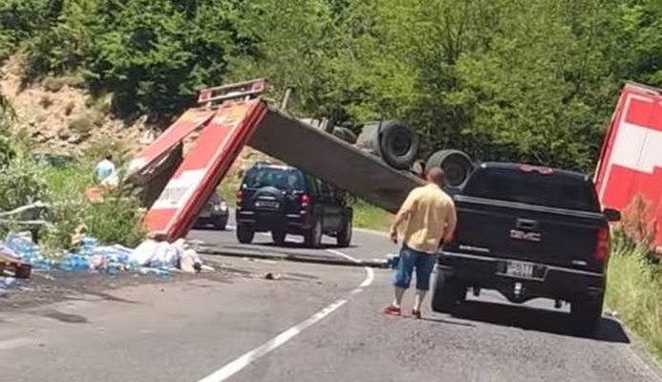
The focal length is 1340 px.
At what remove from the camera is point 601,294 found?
1672 cm

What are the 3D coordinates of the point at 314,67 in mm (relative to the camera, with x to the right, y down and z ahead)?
(-693, -5279, 57000)

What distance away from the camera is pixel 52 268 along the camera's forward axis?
1862 cm

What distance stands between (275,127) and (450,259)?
9.46 metres

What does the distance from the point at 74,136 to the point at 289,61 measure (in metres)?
11.3

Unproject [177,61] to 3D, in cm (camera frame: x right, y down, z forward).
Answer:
(-694, -584, 6031)

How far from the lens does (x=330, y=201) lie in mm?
33156

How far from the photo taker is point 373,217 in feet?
160

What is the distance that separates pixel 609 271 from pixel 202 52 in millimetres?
41625

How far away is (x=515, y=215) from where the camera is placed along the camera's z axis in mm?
16969

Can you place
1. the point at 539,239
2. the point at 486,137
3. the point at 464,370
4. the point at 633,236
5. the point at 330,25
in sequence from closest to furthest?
the point at 464,370, the point at 539,239, the point at 633,236, the point at 486,137, the point at 330,25

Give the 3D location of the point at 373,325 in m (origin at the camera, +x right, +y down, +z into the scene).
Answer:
(0.49, 1.55, 15.41)

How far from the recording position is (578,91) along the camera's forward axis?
1921 inches

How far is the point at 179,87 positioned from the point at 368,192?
34865mm

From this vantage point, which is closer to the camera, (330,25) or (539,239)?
(539,239)

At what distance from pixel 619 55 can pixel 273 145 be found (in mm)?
26564

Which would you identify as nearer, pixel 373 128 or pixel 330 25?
pixel 373 128

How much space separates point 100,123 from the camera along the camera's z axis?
62.2 m

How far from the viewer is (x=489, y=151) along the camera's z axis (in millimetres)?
50875

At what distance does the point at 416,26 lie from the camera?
1982 inches

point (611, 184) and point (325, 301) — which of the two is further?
point (611, 184)

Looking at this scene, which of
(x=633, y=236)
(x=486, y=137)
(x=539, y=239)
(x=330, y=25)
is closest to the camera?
(x=539, y=239)

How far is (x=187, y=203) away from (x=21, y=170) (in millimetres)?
3583
